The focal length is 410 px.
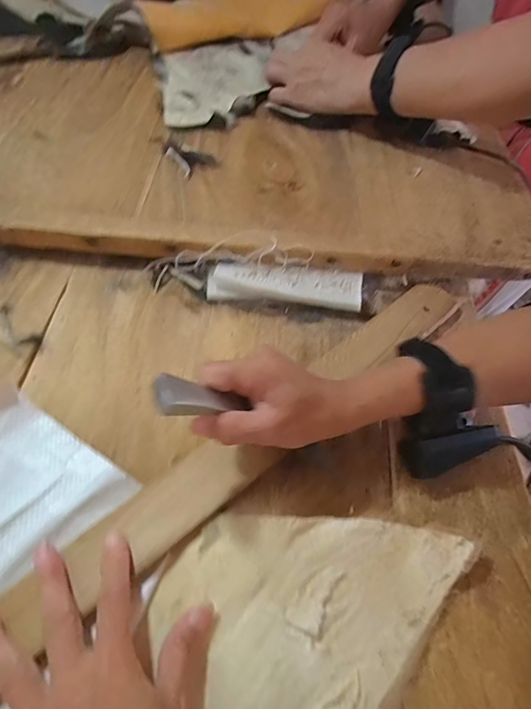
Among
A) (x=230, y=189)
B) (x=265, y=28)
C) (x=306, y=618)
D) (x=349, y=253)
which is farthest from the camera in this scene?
(x=265, y=28)

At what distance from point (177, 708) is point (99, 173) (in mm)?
469

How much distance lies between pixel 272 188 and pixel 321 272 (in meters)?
0.12

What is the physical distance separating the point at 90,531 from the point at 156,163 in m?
0.38

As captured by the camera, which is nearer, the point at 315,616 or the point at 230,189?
the point at 315,616

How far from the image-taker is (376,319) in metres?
0.39

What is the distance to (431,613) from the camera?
0.27 meters

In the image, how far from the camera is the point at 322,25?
54.3cm

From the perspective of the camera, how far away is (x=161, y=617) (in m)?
0.26

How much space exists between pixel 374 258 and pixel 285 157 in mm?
183

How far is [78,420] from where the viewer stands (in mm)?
333

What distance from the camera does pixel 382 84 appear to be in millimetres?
438

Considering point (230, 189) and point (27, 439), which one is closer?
point (27, 439)

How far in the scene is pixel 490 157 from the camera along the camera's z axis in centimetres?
46.2

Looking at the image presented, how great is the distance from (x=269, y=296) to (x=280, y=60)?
336 millimetres

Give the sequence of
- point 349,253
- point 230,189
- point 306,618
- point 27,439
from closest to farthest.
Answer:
point 306,618
point 27,439
point 349,253
point 230,189

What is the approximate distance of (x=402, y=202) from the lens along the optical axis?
17.48 inches

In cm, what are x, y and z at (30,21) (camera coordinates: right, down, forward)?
(-36.9, -52.2, 64.1)

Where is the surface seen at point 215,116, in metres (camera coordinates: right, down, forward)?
(-0.061, -0.291, 0.500)

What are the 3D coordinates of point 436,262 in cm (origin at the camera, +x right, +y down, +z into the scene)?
(16.7, -9.0, 40.0)

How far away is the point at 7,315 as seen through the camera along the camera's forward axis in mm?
378

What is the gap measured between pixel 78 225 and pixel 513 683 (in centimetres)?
49.2

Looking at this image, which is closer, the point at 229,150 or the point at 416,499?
the point at 416,499
